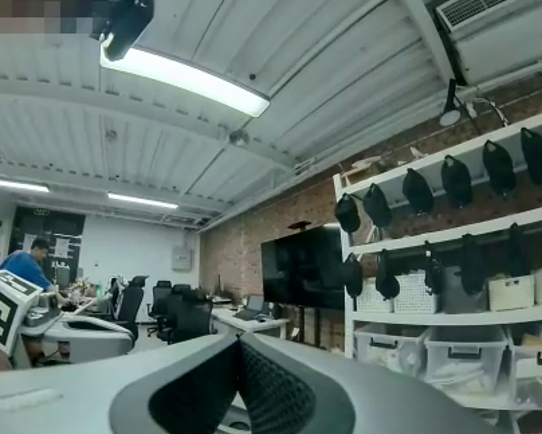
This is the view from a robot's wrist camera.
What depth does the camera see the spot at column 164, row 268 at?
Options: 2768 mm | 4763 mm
4763 mm
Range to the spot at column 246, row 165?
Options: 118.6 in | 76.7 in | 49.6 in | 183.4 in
118.6 in
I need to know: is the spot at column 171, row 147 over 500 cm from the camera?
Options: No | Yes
No
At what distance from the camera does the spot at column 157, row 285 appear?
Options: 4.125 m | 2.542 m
4.125 m
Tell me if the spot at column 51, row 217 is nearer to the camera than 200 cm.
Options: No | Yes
No
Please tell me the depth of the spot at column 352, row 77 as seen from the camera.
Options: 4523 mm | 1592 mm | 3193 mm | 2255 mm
1592 mm
